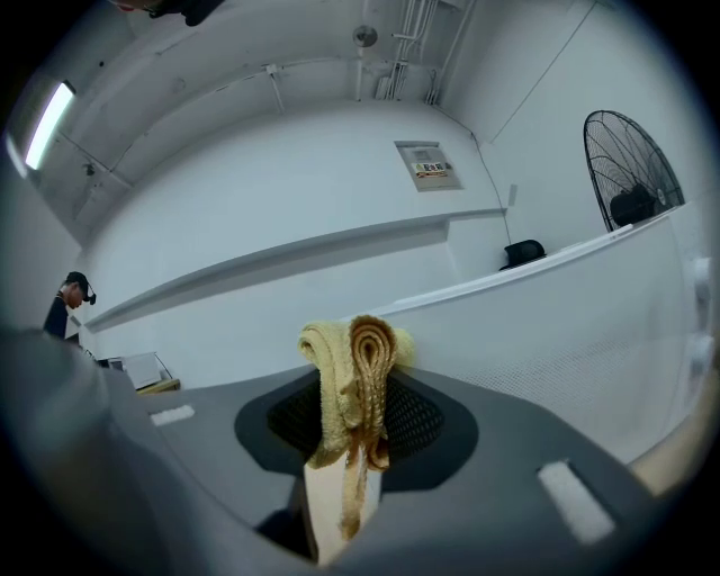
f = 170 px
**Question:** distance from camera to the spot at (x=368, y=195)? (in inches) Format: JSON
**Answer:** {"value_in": 41.3}

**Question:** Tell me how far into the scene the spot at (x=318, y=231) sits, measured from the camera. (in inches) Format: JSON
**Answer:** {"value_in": 38.9}

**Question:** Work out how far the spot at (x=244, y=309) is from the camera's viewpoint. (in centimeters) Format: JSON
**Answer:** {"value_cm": 103.5}

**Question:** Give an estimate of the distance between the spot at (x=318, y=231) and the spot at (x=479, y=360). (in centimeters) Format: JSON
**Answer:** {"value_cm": 102.2}

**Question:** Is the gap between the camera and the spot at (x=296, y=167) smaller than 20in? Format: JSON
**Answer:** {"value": false}

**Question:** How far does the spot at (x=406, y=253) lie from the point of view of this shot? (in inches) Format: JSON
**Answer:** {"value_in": 45.6}

